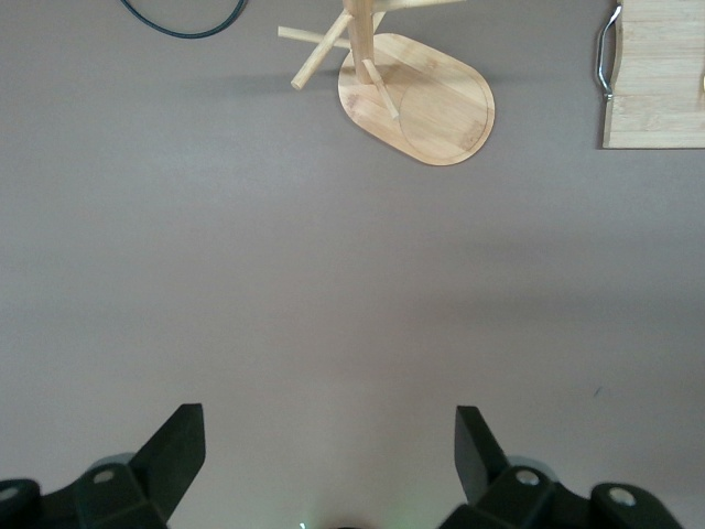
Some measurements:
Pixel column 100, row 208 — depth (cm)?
Approx. 63.0 cm
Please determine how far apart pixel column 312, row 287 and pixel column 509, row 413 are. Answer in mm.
Approx. 363 mm
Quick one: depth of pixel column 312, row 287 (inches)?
Approx. 25.1 in
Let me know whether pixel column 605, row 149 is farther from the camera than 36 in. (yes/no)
No
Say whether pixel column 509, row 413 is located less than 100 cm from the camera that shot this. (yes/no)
Yes
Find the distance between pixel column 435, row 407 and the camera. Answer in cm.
Approx. 66.3 cm
